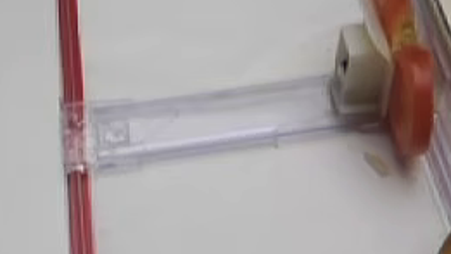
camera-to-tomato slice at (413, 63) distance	34.9 cm.
